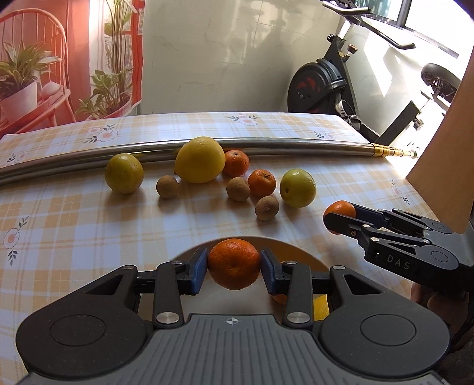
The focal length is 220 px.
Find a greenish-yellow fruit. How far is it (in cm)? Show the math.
Position in the image: (201, 158)
Endpoints: (182, 178), (217, 143)
Size in pixels = sqrt((217 - 182)^2 + (178 - 143)^2) = 49 px
Real size ≈ 6.0 cm
Distance from the camera = focal length * real size / size in pixels = 220 * 6.0 / 49 = 26.9 cm
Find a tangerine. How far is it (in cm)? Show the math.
Position in the image: (233, 261)
Endpoints: (207, 264), (260, 264)
Size in pixels = 260 - 207 = 53 px
Real size ≈ 3.1 cm
Distance from the camera = focal length * real size / size in pixels = 220 * 3.1 / 53 = 12.9 cm
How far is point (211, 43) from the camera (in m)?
1.069
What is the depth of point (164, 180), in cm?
24.5
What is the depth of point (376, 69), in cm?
92.4
